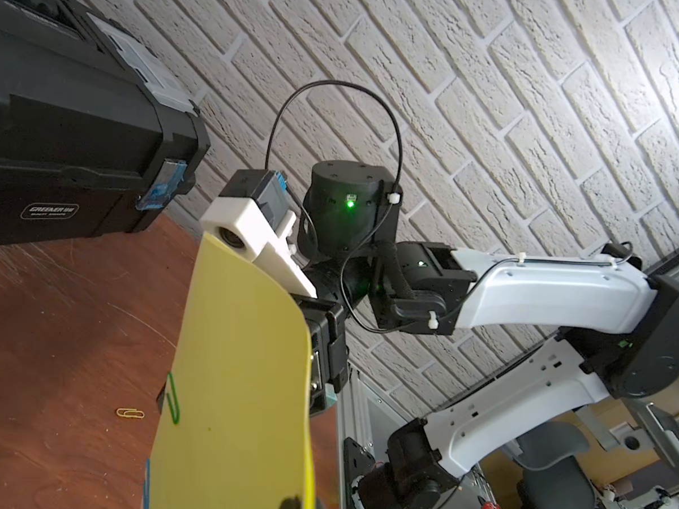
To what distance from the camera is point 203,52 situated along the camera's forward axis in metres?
0.588

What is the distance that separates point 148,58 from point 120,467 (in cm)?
44.3

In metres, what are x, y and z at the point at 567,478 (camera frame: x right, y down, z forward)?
(0.885, 0.828, 1.509)

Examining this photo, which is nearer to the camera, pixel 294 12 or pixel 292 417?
pixel 292 417

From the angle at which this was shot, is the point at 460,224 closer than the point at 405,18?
No

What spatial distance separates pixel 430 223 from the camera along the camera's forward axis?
0.690 meters

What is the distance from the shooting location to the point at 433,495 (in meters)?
0.453

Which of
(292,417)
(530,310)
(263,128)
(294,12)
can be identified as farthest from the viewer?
(263,128)

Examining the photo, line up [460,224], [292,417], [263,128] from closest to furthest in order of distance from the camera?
[292,417] → [263,128] → [460,224]

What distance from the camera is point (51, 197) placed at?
339 millimetres

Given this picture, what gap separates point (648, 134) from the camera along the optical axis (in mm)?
655

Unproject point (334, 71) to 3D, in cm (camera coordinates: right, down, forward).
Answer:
(-1.1, -25.4, 60.3)

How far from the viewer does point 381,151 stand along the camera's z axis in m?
0.644

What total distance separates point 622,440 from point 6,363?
3.258 ft

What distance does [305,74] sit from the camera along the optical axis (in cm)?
60.2

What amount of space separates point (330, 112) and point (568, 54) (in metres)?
0.345

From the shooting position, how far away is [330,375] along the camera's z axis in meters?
0.300

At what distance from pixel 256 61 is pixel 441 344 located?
1.922 feet

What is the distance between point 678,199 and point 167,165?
803 mm

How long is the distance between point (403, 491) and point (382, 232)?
1.068 ft

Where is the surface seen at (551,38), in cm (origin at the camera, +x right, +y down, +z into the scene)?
(29.4, -28.0, 59.9)

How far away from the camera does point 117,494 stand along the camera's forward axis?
0.283 meters

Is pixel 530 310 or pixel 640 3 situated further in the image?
pixel 640 3
